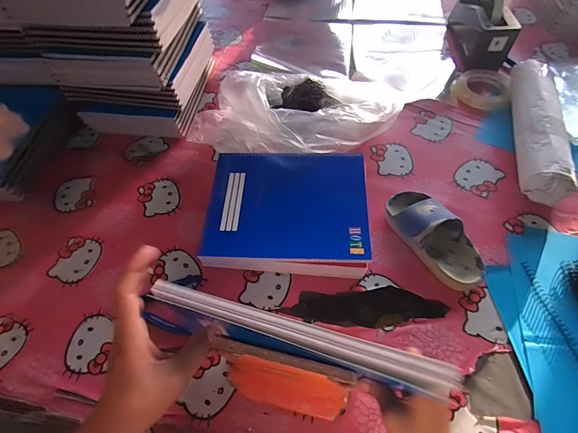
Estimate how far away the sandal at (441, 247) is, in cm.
50.3
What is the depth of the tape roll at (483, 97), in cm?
70.8
